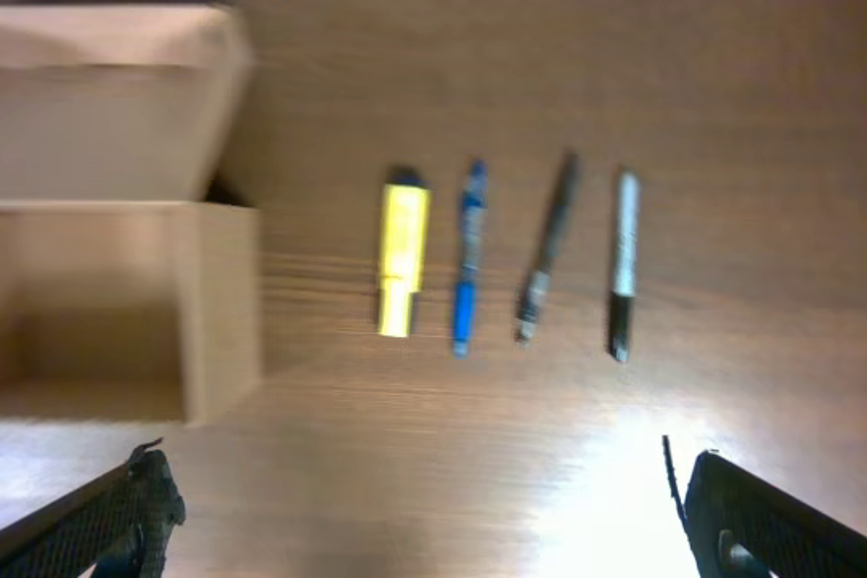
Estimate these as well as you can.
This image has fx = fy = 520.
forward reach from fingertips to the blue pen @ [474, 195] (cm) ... 30.0
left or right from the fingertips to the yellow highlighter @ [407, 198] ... left
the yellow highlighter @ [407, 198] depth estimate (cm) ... 37.2
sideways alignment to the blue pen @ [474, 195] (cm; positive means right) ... 2.9
